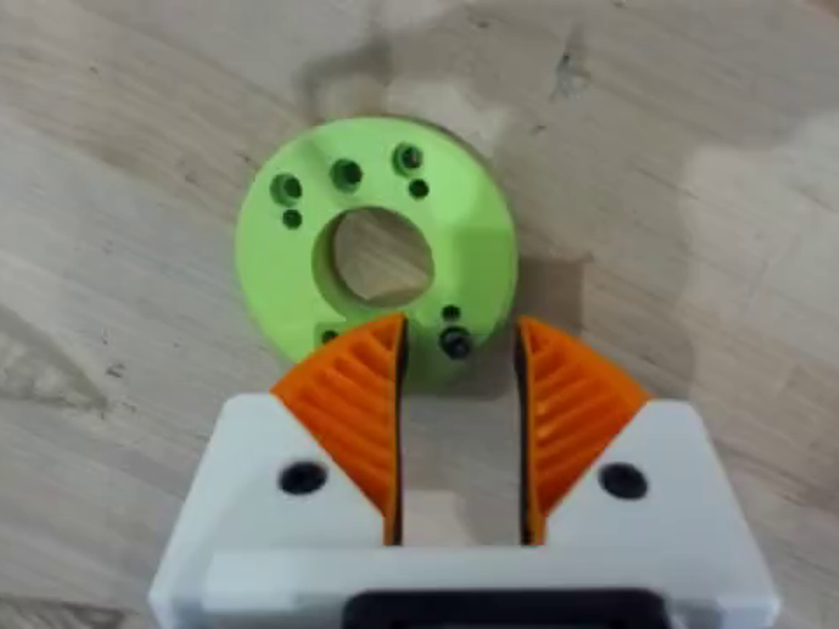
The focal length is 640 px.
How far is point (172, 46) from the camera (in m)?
0.204
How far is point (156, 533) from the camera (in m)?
0.263
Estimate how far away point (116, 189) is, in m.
0.220
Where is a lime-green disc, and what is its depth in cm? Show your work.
Pixel: (364, 163)
Opposite edges: (239, 218), (517, 274)
Apparent span = √((517 - 239)² + (274 - 218)²) = 284 px
Real span ≈ 8.9 cm
Depth = focal length × real span / apparent span = 640 × 8.9 / 284 = 20.1 cm
